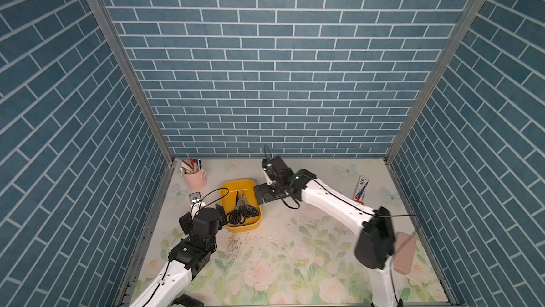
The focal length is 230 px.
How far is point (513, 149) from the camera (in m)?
0.634
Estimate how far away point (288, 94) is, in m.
0.991
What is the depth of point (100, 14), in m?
0.738
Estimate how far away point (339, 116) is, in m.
1.073
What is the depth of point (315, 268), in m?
0.873
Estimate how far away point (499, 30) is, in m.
0.671
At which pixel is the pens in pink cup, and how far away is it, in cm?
(191, 166), 106.2 cm
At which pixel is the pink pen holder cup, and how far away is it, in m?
(197, 181), 1.071 m
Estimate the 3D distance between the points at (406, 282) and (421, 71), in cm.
81.7
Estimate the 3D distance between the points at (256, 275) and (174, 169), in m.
0.704
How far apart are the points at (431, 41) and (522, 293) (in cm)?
83.7
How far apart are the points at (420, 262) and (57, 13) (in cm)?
139.1
